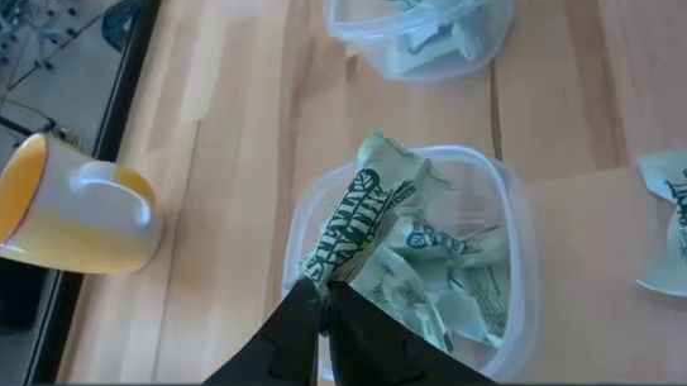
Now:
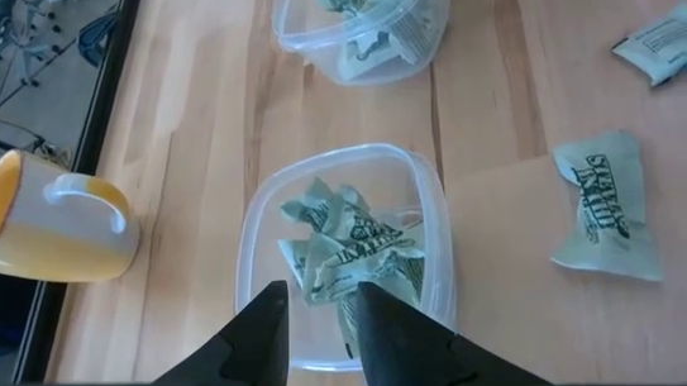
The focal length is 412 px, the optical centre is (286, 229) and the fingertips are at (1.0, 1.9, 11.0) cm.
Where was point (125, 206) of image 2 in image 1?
[151, 198]
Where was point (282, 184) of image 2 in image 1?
[334, 184]
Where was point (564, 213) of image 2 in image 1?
[652, 231]
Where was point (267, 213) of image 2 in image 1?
[316, 212]
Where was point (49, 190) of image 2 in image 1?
[75, 178]
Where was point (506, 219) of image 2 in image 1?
[581, 234]
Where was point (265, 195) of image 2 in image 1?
[315, 194]
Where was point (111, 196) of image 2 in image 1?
[138, 186]
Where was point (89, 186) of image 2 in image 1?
[115, 175]
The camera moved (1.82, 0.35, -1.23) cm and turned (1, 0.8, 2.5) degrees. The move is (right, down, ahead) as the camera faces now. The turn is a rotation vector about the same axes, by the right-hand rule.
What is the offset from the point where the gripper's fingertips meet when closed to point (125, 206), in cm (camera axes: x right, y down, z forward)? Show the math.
In image 1: (151, 198)
Lens distortion: small
With the camera's turn undone = (151, 198) rotated by (-1, -0.8, -2.5) degrees = (144, 211)
Shift in x = 144 - 125 = 19 px
Pixels from centre = 144 - 286 = -142 px
Depth = (focal length * move right - pixels from centre * move ahead) / shift = (412 * 1.82 - (-142) * (-1.23)) / 19 = (749.84 - 174.66) / 19 = 575.18 / 19 = 30.3 cm
Right of the camera = (x - centre x) * depth / focal length = (125 - 286) * 30.3 / 412 = -11.8 cm
Down from the camera = (y - centre y) * depth / focal length = (206 - 229) * 30.3 / 412 = -1.7 cm
Offset = (right, down, depth) - fingertips = (-11.8, -1.7, 30.3) - (1.0, 1.9, 11.0) = (-12.8, -3.6, 19.3) cm
Between the fingers? no
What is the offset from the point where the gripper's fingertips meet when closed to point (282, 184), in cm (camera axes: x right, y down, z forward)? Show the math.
In image 1: (334, 184)
Lens distortion: small
With the camera's turn undone = (334, 184) rotated by (-1, -0.8, -2.5) degrees = (326, 189)
Shift in x = 326 - 282 = 44 px
Pixels from centre = 326 - 286 = 40 px
Depth = (focal length * move right - pixels from centre * move ahead) / shift = (412 * 1.82 - 40 * (-1.23)) / 44 = (749.84 - (-49.2)) / 44 = 799.04 / 44 = 18.2 cm
Right of the camera = (x - centre x) * depth / focal length = (282 - 286) * 18.2 / 412 = -0.2 cm
Down from the camera = (y - centre y) * depth / focal length = (184 - 229) * 18.2 / 412 = -2.0 cm
Offset = (right, down, depth) - fingertips = (-0.2, -2.0, 18.2) - (1.0, 1.9, 11.0) = (-1.2, -3.9, 7.2) cm
Between the fingers? no
